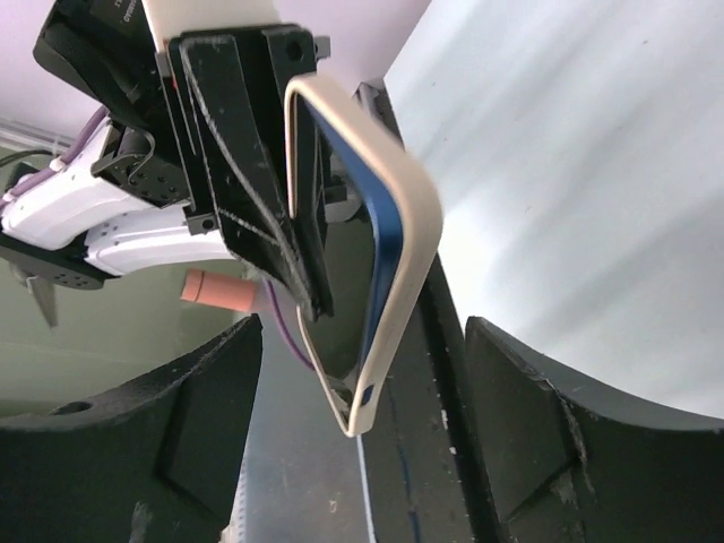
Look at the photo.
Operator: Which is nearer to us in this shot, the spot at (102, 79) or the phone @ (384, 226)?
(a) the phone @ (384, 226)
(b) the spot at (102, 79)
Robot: (a) the phone @ (384, 226)
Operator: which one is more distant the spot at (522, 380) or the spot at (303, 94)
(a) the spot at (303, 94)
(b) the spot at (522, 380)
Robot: (a) the spot at (303, 94)
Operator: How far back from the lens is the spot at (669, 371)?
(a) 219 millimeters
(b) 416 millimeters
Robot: (a) 219 millimeters
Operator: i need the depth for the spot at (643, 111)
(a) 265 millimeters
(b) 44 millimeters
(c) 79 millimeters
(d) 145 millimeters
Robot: (a) 265 millimeters
